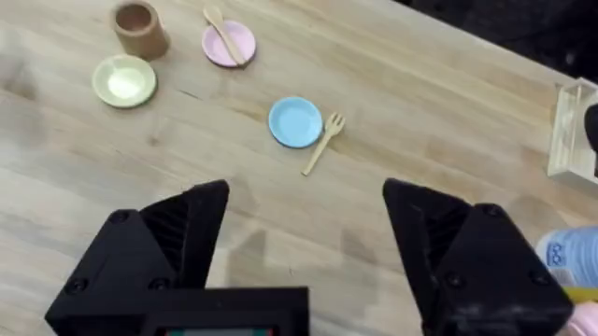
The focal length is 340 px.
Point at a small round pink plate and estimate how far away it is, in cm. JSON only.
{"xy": [240, 42], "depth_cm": 52.2}
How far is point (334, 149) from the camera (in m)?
0.505
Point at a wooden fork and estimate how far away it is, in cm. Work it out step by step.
Location: (324, 143)
Opposite edges: (309, 173), (339, 113)
Size in pixels = sqrt((339 - 309)^2 + (173 - 113)^2) = 67 px
Actual size ≈ 10.5 cm
Distance = focal length * actual size / size in pixels = 340 * 10.5 / 67 = 53.3 cm
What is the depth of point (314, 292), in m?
0.442
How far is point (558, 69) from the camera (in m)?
1.820
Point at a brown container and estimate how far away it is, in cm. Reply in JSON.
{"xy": [138, 27], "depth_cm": 47.4}
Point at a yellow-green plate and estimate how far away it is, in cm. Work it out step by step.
Location: (124, 80)
Opposite edges: (92, 81), (156, 81)
Size in pixels = 156 - 92 = 64 px
Actual size ≈ 8.3 cm
Distance = focal length * actual size / size in pixels = 340 * 8.3 / 64 = 44.1 cm
